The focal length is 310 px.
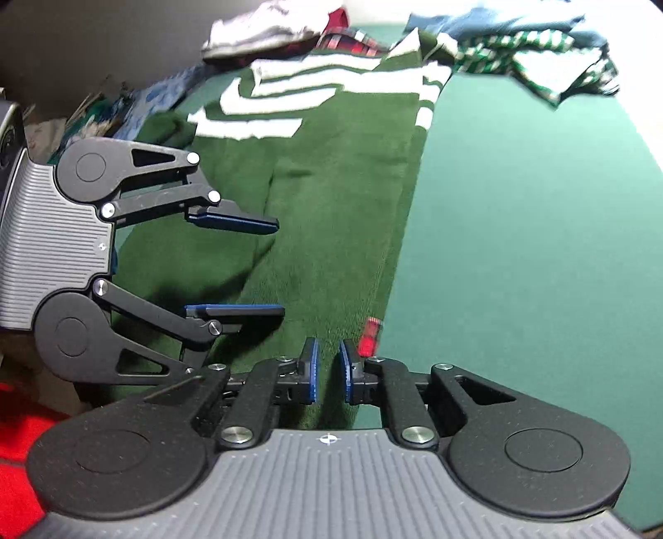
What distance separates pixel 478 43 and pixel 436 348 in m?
0.386

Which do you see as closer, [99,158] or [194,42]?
[99,158]

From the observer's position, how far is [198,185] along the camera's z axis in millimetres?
164

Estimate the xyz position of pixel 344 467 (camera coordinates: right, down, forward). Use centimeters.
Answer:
(0.3, 3.6, 4.8)

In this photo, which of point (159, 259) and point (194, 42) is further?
point (194, 42)

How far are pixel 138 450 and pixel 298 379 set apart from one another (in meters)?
0.057

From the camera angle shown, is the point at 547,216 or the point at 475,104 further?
the point at 475,104

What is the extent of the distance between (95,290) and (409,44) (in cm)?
38.5

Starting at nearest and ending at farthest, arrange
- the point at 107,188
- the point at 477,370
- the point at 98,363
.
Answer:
1. the point at 98,363
2. the point at 107,188
3. the point at 477,370

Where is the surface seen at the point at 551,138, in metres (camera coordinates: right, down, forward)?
(0.231, -0.136, 0.238)

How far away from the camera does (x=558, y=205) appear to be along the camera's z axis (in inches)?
7.86

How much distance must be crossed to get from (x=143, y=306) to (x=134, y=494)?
0.116 meters

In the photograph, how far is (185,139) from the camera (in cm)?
35.0

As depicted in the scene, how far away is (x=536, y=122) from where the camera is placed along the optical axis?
0.836 feet

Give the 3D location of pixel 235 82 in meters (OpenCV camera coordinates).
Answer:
(-0.144, -0.284, 0.393)

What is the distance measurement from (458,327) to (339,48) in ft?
1.435

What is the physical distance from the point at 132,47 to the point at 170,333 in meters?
1.086

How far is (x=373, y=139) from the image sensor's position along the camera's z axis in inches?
10.08

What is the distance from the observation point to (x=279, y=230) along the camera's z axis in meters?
0.220

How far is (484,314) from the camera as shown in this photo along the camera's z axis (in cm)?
17.5

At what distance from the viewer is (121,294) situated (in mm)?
125

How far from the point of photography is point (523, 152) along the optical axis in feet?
0.774

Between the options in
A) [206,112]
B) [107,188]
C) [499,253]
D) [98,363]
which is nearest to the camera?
[98,363]
